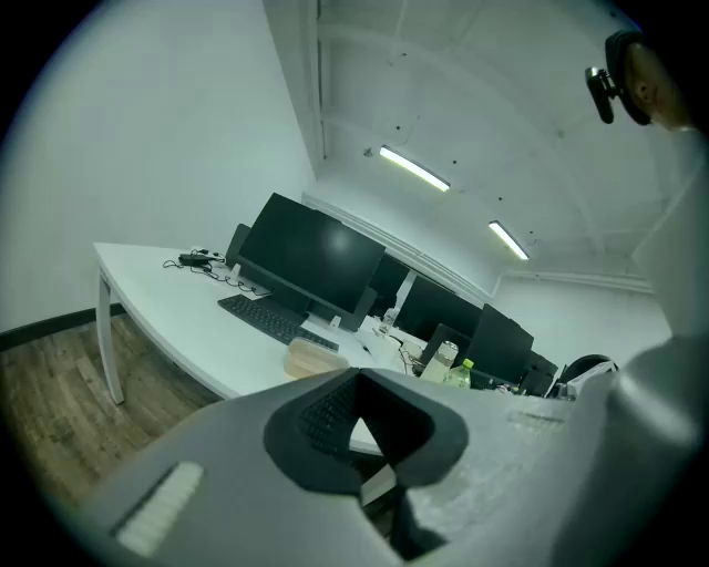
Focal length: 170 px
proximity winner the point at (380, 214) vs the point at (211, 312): The point at (211, 312).
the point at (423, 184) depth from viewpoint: 266 cm.
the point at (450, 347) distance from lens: 58 cm.
